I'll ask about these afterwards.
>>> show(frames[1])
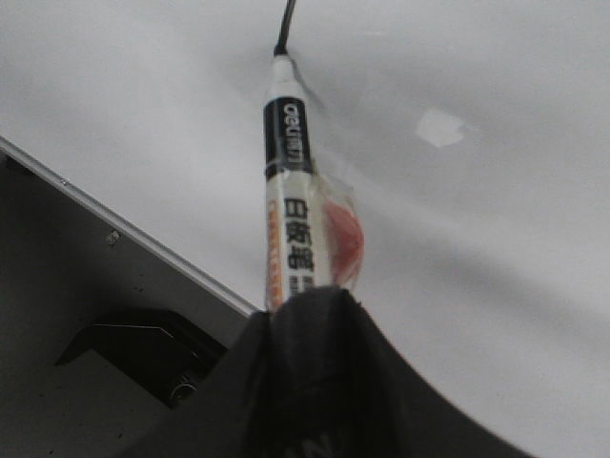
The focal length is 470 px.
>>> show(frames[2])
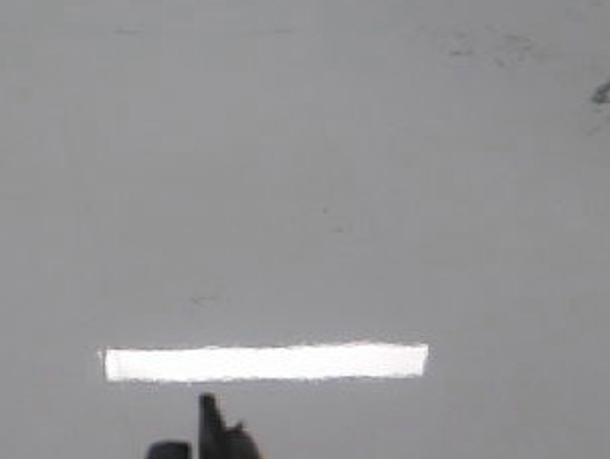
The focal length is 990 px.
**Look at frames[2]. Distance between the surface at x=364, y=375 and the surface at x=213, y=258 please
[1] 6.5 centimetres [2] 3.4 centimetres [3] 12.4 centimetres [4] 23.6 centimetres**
1

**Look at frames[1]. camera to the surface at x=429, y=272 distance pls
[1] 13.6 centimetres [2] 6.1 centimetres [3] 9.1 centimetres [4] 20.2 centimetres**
4

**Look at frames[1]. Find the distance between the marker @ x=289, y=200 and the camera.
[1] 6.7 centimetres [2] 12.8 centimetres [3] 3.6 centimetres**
2

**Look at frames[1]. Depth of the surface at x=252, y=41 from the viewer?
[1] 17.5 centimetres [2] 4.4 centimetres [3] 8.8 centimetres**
1

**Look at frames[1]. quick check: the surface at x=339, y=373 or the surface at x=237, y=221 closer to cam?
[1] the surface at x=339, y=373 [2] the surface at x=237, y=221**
1

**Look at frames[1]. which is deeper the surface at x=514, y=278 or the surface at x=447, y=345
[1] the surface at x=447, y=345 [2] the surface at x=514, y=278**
1

